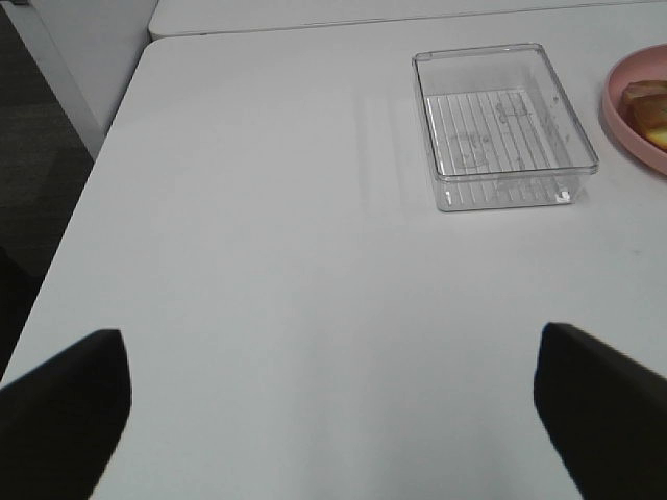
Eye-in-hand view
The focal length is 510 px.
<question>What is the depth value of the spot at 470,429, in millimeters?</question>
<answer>Roughly 342 mm.</answer>
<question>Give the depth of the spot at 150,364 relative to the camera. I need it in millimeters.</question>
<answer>391 mm or so.</answer>
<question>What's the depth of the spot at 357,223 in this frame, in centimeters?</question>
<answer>The spot at 357,223 sits about 46.6 cm away.</answer>
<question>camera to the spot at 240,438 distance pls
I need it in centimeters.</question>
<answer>Depth: 35.0 cm.</answer>
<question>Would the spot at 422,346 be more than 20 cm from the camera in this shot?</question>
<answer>Yes.</answer>
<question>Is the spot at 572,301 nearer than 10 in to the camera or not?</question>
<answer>No.</answer>
